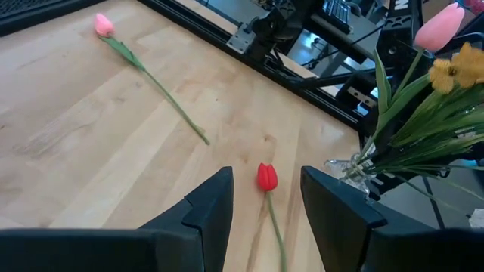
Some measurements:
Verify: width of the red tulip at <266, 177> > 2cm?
Yes.
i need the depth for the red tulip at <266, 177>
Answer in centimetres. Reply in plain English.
Along the camera's viewing axis, the red tulip at <266, 177> is 40.9cm out.
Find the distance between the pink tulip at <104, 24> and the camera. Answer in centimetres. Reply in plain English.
The camera sees the pink tulip at <104, 24> at a depth of 47.3cm.
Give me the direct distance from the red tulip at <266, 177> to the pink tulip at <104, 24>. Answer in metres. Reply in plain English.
The vector from the red tulip at <266, 177> to the pink tulip at <104, 24> has a length of 0.427m.
